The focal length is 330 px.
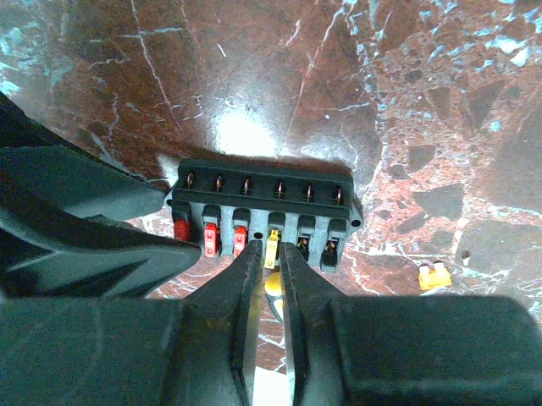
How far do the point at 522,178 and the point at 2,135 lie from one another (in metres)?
0.23

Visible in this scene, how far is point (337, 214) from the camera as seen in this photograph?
0.16 m

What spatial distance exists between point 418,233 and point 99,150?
0.615ft

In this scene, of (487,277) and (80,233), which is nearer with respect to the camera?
(80,233)

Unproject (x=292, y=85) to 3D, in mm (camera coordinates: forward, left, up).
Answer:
(151, -9, 55)

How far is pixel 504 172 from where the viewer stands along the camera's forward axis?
167 mm

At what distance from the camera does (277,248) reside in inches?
6.76

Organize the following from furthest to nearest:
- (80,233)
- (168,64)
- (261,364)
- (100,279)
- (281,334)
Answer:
(261,364) > (281,334) > (168,64) > (100,279) > (80,233)

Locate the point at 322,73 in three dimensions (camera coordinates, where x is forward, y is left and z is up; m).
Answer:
(0.147, -0.022, 0.059)

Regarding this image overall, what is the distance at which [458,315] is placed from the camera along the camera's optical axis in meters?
0.03

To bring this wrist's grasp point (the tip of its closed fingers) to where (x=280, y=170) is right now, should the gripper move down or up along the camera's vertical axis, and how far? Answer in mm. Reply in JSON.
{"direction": "up", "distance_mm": 36}

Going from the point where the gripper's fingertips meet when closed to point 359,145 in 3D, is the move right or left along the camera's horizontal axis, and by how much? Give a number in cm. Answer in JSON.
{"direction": "right", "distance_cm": 4.9}

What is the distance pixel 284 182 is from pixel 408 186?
0.07 m

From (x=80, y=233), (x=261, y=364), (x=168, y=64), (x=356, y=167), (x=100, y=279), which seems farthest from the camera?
(x=261, y=364)

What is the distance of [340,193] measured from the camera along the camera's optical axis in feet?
0.55

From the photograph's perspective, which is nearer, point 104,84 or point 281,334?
point 104,84

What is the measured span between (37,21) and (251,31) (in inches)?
3.74

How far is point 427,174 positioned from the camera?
17.2cm

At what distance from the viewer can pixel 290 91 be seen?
15.3cm

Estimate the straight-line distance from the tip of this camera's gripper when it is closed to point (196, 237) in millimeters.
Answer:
43

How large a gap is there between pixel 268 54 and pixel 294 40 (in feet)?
0.04

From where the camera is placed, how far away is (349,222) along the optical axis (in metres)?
0.16

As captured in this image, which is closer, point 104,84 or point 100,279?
point 100,279

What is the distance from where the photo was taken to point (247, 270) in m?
0.10

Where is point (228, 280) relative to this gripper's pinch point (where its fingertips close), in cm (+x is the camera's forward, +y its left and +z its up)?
(-5.4, 0.7, -0.3)

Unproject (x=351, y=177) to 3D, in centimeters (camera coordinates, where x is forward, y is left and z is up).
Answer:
(17.3, -4.1, 1.5)

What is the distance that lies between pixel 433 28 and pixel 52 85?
17.6 cm
